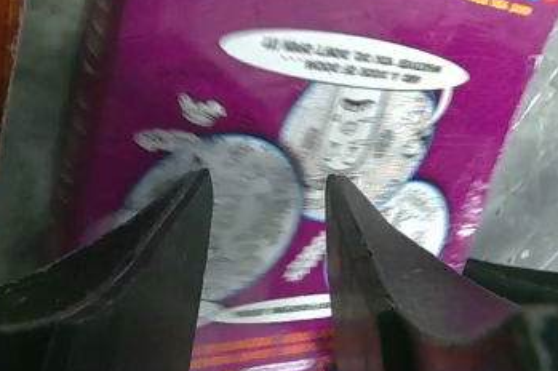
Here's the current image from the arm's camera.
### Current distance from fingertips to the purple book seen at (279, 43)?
3.4 cm

